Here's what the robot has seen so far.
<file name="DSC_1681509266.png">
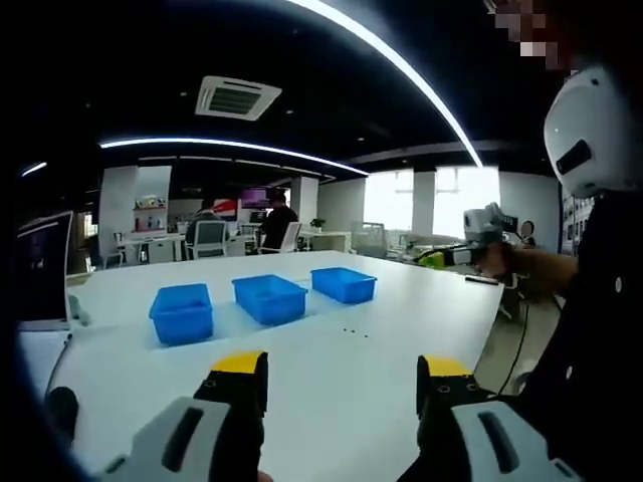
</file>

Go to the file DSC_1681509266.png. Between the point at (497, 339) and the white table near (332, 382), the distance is 207 cm.
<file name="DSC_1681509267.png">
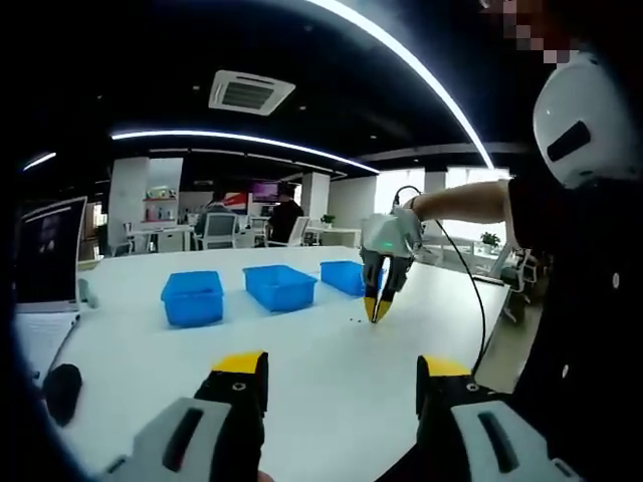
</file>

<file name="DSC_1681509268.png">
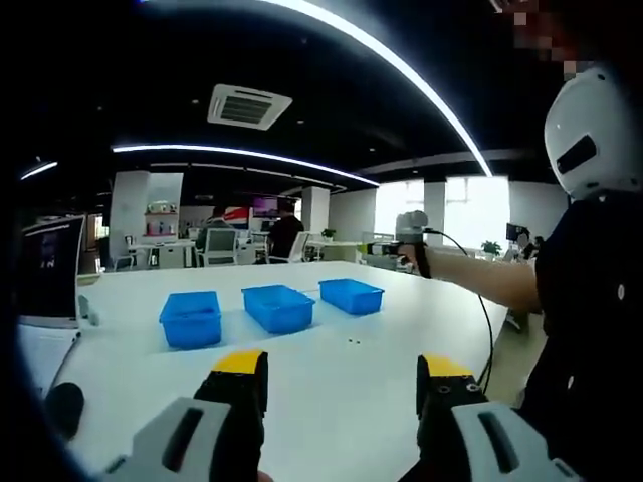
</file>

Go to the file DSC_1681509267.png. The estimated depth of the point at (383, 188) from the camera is 461 cm.
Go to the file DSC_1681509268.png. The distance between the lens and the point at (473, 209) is 338 cm.
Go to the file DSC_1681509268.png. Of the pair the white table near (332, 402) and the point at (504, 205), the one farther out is the point at (504, 205).
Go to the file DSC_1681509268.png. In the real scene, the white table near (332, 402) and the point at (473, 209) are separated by 430 cm, point to point.
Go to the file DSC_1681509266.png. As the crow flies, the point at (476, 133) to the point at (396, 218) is 249 cm.
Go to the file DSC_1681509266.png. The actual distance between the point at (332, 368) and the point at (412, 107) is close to 301 cm.
